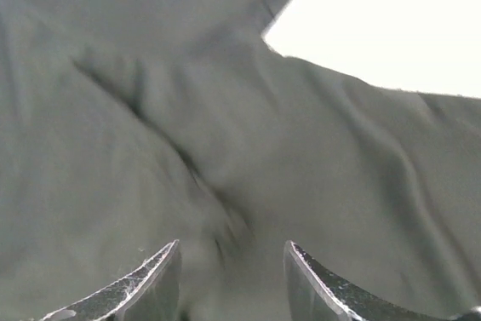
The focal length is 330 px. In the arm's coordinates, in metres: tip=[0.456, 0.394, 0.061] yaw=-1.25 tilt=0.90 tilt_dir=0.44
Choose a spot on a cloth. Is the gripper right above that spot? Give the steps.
Cloth: pixel (136, 125)
Going straight down, the gripper lands at: (242, 243)
Offset right in the image ≈ -0.061 m
Offset up in the image ≈ 0.069 m
Image right, in the arm's axes = (cos(yaw), sin(yaw)) = (cos(-1.25), sin(-1.25)) = (0.315, -0.949)
Image up, in the arm's axes = (-sin(yaw), cos(yaw)) = (0.949, 0.315)
Move = offset right × image right + offset up × image up = -0.061 × (0.315, -0.949) + 0.069 × (0.949, 0.315) = (0.046, 0.080) m
Target = tip + move = (0.456, 0.394) + (0.046, 0.080) = (0.502, 0.474) m
Distance to move = √(0.046² + 0.080²) = 0.092 m
Lined up (within 0.02 m)? 0.092 ≥ 0.02, so no
